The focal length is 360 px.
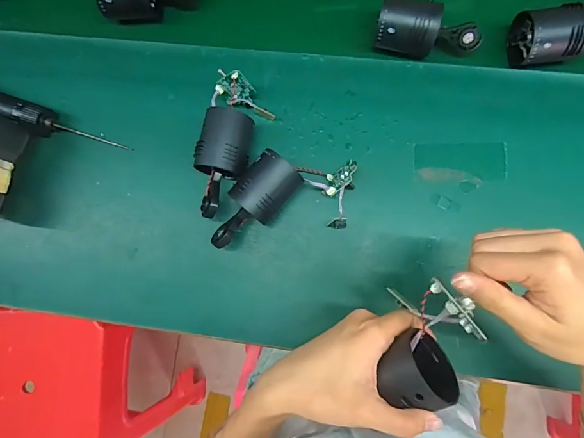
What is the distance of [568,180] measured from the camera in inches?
15.65

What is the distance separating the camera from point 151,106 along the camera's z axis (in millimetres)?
450

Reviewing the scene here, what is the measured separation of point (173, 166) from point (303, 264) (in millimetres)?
199

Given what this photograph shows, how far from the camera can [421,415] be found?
23.7 cm

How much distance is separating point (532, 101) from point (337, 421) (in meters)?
0.397

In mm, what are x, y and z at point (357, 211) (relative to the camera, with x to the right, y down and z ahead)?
(75, -8, 408)

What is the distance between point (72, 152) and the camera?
1.434 feet

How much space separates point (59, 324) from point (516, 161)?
789 millimetres

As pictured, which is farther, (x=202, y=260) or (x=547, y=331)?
(x=202, y=260)

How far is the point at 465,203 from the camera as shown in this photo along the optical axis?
402 mm

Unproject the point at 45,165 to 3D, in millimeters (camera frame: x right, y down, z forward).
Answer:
(-299, -65, 435)

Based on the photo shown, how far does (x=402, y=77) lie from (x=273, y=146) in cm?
17.3

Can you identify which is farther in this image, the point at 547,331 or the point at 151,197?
the point at 151,197

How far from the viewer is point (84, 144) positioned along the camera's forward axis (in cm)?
43.9

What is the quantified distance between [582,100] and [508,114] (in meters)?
0.081

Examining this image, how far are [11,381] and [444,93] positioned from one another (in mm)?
904

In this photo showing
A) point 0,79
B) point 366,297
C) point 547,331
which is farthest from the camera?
point 0,79

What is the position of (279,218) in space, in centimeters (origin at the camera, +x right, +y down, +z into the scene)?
(-1.4, 0.0, 41.5)

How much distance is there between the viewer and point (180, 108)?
452 mm

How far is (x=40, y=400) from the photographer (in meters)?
0.680

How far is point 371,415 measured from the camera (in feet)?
0.774

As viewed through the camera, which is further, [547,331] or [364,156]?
[364,156]

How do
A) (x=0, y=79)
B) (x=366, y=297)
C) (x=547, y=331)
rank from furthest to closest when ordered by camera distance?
1. (x=0, y=79)
2. (x=366, y=297)
3. (x=547, y=331)
